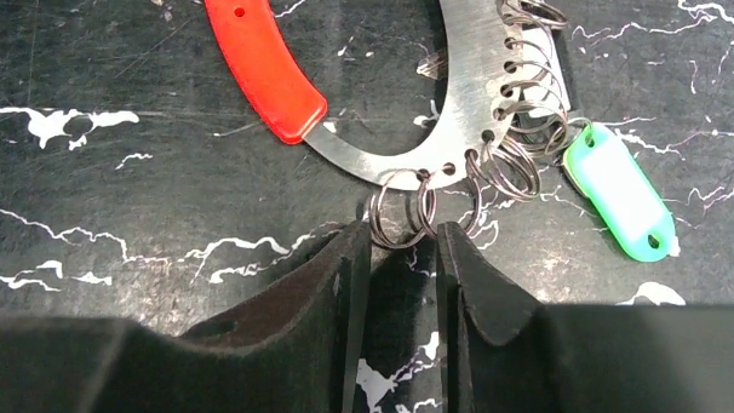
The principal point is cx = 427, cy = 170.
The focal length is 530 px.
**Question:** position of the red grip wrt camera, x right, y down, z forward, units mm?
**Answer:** -39, -19, 150

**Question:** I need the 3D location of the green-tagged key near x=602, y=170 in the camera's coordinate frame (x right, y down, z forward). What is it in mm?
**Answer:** 57, 0, 171

